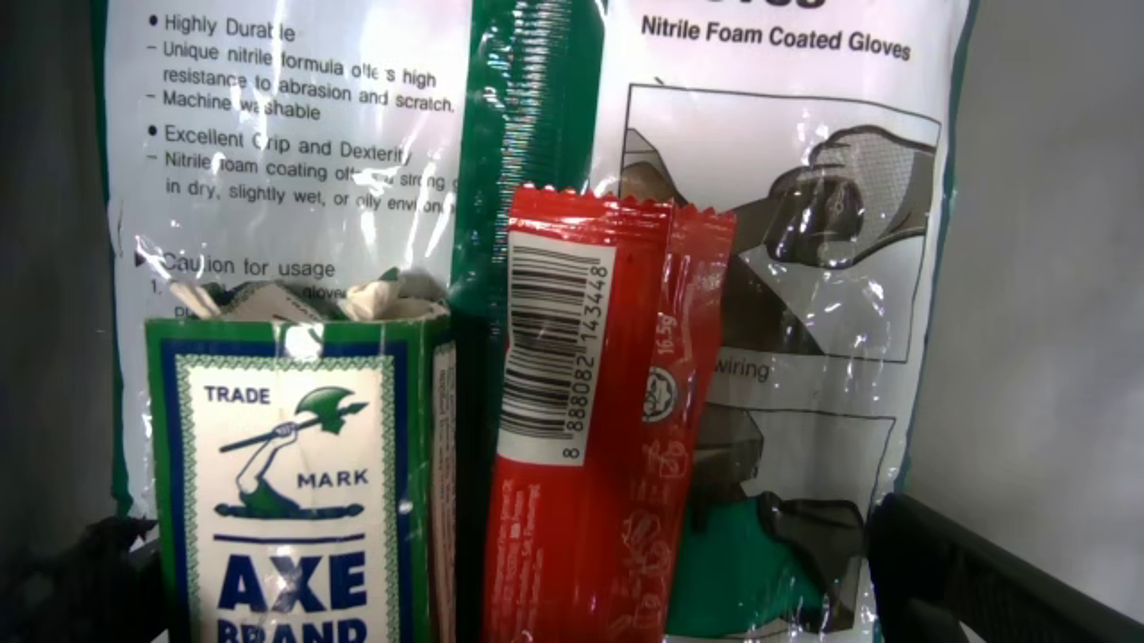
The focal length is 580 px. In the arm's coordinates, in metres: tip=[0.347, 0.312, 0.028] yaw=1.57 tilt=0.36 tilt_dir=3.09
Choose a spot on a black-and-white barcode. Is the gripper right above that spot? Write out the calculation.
Black-and-white barcode: pixel (546, 409)
Going straight down, the gripper lands at: (567, 528)
Offset right in the picture ≈ -0.003 m
Offset up in the picture ≈ 0.023 m
Picture right, in the arm's axes = (cos(yaw), sin(yaw)) = (cos(1.57), sin(1.57)) = (0.001, 1.000)
Picture up, in the arm's axes = (-sin(yaw), cos(yaw)) = (-1.000, 0.001)
Move = offset right * picture right + offset up * picture up = -0.003 * (0.001, 1.000) + 0.023 * (-1.000, 0.001) = (-0.023, -0.003) m
Target = tip + move = (0.347, 0.312) + (-0.023, -0.003) = (0.324, 0.309) m
Length of the move = sqrt((-0.023)^2 + (-0.003)^2) = 0.023 m
Lined up (within 0.02 m)? 0.023 >= 0.02, so no
